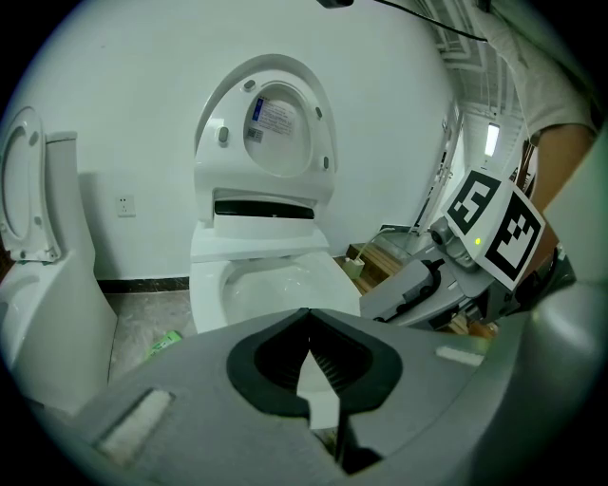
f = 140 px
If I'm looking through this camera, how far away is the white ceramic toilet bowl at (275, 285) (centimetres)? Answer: About 46.0cm.
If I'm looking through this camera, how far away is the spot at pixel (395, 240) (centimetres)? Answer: About 127.1cm.
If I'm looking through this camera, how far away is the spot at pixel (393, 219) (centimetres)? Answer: About 127.9cm.
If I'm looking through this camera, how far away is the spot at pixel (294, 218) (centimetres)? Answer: About 41.1cm.
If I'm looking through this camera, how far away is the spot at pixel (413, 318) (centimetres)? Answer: About 10.8cm.
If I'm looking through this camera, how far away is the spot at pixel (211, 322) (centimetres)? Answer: About 18.3cm.
